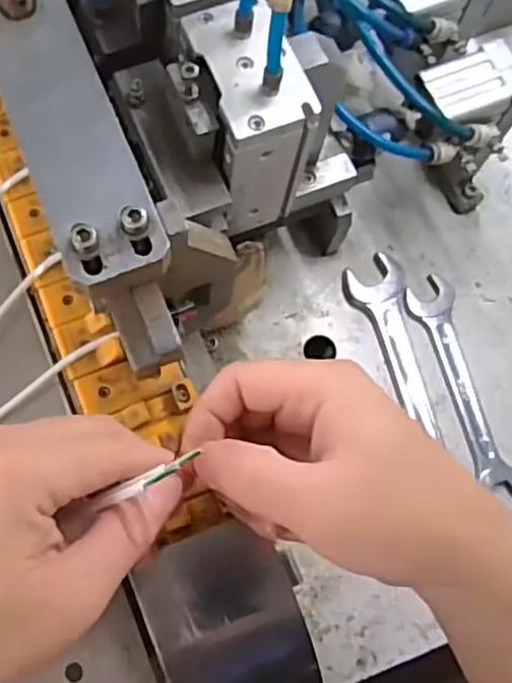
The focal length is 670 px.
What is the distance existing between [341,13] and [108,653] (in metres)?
0.387

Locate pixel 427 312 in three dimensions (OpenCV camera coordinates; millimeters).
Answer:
(116, -19, 486)

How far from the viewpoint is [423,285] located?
494 millimetres

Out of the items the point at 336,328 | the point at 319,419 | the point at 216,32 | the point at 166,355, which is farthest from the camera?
the point at 336,328

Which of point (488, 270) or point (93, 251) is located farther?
point (488, 270)

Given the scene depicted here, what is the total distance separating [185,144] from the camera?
0.332m

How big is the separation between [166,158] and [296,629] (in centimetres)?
22.7

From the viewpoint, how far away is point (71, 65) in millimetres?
280

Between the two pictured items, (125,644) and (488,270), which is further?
(488,270)

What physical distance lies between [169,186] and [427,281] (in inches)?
9.33

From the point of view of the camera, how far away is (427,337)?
47.9 cm

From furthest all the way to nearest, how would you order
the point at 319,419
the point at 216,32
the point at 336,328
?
the point at 336,328, the point at 216,32, the point at 319,419

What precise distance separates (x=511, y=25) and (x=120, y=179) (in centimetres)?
46.3

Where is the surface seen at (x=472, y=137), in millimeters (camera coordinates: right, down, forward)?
(126, -120, 422)

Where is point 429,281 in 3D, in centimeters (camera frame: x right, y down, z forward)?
(12.0, -4.2, 49.6)

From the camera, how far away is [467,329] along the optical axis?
0.483 metres

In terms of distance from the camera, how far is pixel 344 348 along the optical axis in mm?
478

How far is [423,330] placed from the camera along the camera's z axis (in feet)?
1.576

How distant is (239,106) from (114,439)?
16.1 centimetres

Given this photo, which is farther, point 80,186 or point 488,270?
point 488,270

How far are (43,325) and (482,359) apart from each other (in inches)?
11.74

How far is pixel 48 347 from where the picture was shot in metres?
0.327

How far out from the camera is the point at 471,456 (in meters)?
0.460
